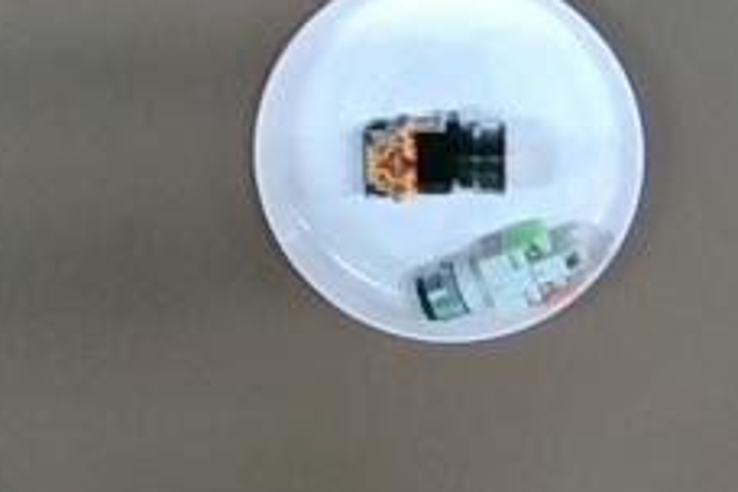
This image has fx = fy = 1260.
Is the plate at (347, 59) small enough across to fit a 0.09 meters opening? No.
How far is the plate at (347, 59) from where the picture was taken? 0.597 meters or so.
